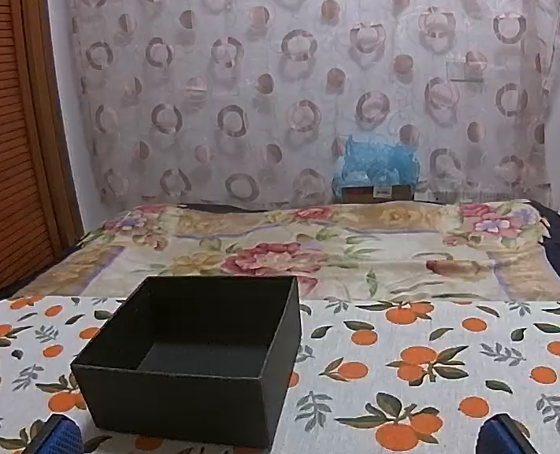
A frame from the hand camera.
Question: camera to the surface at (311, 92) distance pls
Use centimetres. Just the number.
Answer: 212.0

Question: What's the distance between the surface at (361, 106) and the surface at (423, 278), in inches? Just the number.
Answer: 48.7

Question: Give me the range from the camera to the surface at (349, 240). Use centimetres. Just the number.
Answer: 134.4

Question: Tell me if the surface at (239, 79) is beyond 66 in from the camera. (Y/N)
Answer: Y

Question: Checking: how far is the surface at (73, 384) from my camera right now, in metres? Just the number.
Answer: 0.350

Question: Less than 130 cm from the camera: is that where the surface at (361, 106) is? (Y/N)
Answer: N

